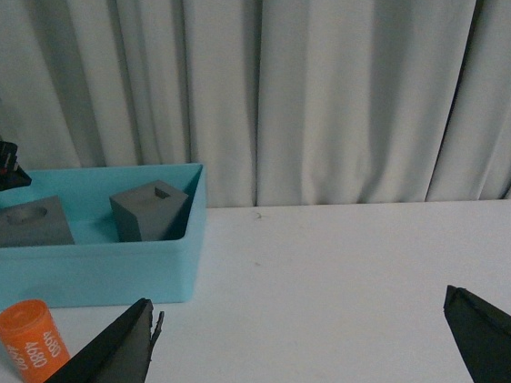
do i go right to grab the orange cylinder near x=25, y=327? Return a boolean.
false

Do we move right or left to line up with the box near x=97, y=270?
left

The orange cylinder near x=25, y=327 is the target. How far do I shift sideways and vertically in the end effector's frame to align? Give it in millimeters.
You'd move 234 mm to the left and 196 mm down.

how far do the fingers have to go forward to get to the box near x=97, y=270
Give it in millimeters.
277 mm ahead.

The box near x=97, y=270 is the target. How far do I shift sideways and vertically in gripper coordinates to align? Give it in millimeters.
Aligning the claw with the box near x=97, y=270 in the tool frame takes 203 mm to the left and 207 mm down.

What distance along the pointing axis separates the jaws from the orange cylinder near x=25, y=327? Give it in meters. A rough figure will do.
That'd be 0.17 m.

